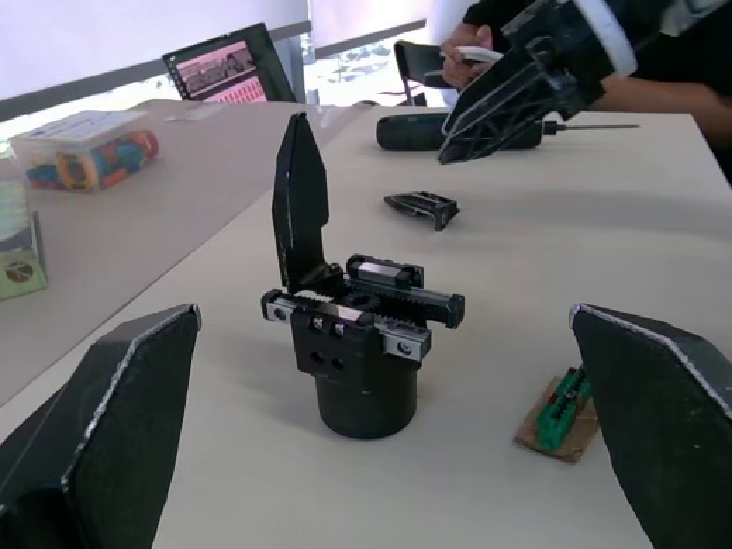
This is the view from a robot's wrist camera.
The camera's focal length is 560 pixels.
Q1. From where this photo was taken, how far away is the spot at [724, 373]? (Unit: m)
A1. 0.072 meters.

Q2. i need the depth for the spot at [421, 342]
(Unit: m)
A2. 0.210 meters.

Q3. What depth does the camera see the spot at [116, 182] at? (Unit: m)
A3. 0.570 meters.

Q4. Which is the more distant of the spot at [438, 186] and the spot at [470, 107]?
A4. The spot at [438, 186].

